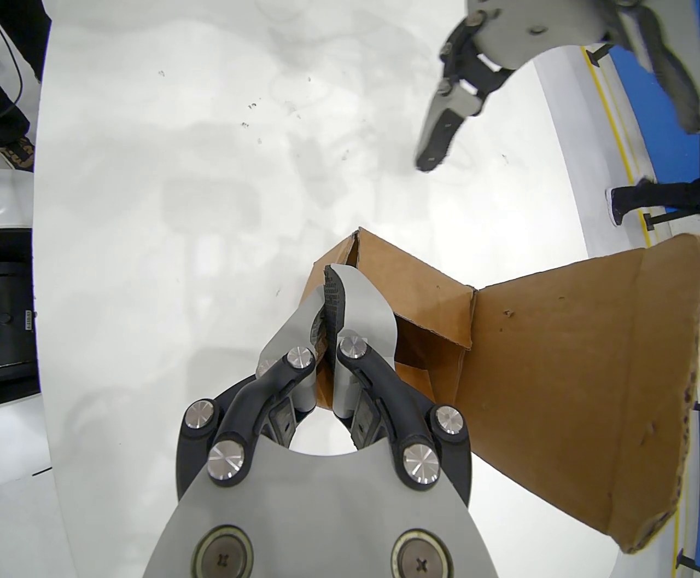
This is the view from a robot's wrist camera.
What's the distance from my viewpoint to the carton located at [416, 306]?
Around 4.8 inches
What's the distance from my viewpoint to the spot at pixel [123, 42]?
Around 7.8 inches
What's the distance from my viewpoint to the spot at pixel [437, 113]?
Around 6.2 inches
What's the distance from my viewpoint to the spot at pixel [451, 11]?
Around 12.7 inches
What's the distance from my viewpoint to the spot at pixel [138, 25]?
Around 7.9 inches
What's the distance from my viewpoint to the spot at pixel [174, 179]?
Around 7.9 inches
